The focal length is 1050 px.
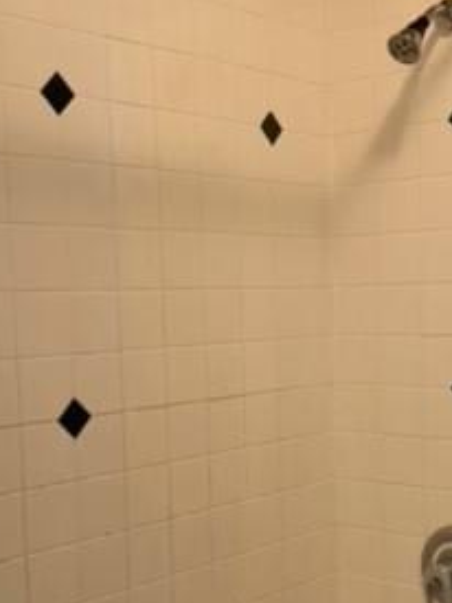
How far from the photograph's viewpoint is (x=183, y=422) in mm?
1967

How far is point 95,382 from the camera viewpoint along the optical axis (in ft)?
5.97

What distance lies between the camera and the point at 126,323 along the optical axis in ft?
6.13

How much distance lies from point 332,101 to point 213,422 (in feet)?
2.48

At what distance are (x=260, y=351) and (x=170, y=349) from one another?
0.84 ft

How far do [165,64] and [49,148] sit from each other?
0.32 metres

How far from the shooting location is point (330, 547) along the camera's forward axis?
2289mm

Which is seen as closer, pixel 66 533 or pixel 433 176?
pixel 66 533

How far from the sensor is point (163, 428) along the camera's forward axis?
1930mm

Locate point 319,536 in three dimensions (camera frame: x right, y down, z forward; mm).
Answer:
(202, 512, 2260)

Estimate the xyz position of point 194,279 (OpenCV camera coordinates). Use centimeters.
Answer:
(-6, -4, 200)

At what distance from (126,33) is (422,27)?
0.59 metres

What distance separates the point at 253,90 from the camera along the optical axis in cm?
214

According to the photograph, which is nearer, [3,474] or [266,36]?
[3,474]

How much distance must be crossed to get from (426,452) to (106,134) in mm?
905

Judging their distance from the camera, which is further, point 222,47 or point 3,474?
point 222,47

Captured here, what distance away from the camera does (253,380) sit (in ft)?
6.95

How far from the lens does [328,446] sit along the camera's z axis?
2298 millimetres

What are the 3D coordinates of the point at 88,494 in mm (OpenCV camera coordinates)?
(-233, 329, 1797)

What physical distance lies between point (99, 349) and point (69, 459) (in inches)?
7.7

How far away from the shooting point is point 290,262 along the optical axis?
222cm
